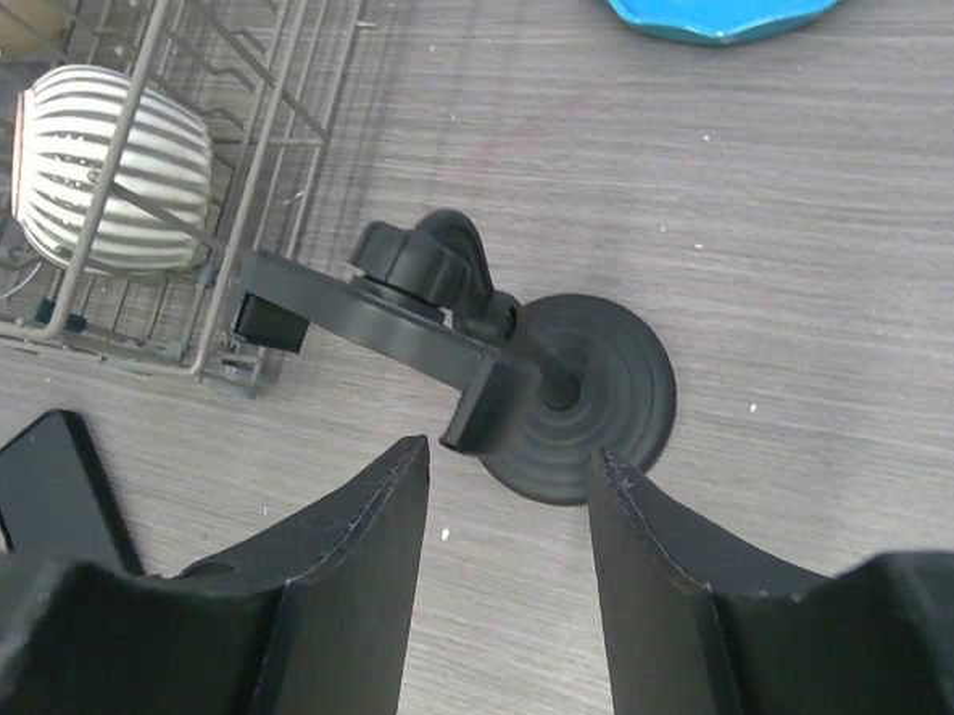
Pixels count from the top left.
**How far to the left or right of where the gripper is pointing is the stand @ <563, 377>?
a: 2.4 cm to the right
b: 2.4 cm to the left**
a

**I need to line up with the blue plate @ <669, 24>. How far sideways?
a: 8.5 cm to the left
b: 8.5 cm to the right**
b

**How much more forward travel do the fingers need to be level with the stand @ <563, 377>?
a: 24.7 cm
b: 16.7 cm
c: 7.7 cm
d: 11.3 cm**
d

